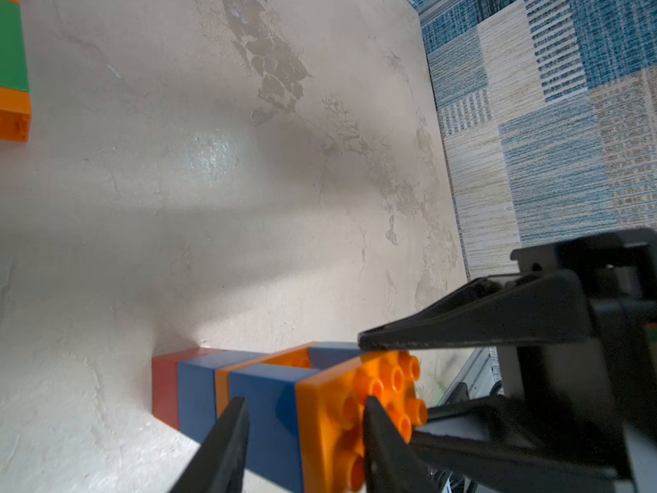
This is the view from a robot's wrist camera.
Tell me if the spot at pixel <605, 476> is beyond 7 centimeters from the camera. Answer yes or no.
Yes.
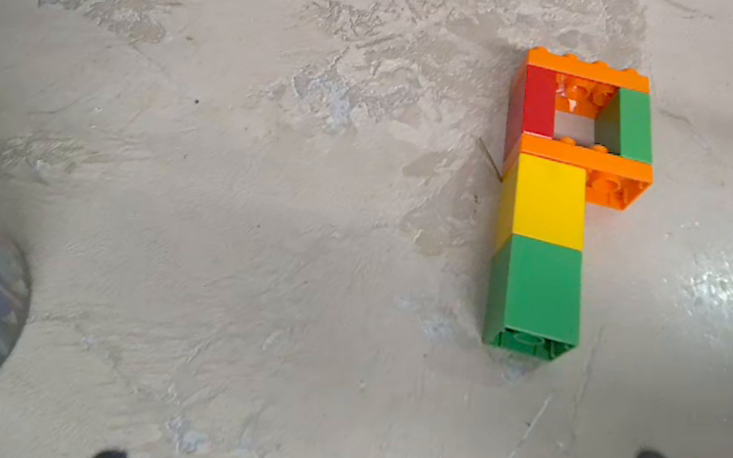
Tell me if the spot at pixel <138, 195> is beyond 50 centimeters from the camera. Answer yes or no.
No.
